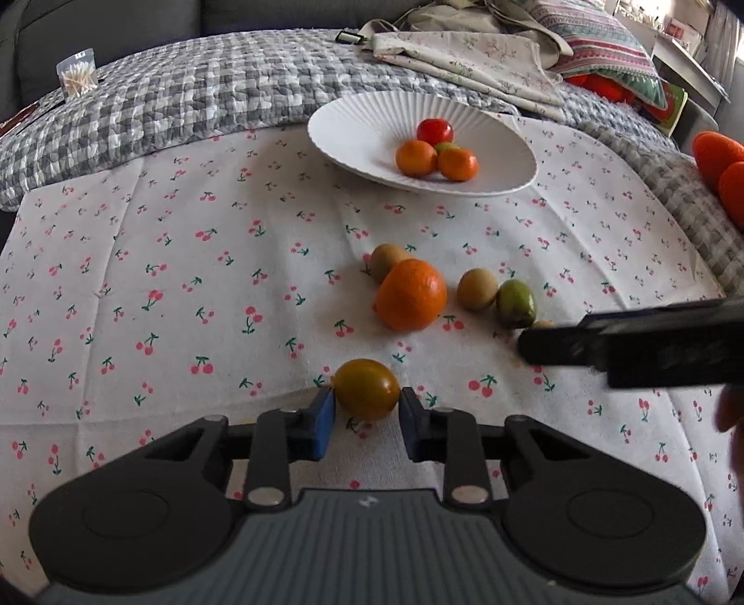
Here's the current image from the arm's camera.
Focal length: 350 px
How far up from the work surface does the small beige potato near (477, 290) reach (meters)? 0.02 m
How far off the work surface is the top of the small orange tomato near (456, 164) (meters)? 0.04 m
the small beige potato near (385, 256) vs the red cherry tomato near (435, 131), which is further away the red cherry tomato
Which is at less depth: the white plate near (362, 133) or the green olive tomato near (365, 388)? the green olive tomato
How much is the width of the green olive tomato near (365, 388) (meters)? 0.03 m
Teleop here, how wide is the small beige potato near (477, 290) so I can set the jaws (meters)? 0.03 m
